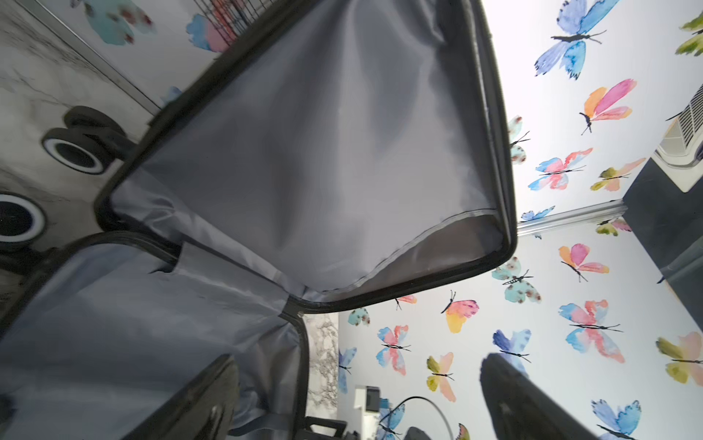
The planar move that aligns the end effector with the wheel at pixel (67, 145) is 12 inches to the left and 2 inches up.
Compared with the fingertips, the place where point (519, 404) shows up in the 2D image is lower.
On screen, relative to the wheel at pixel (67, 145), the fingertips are lower.
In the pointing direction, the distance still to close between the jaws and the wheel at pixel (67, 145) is 8 inches.
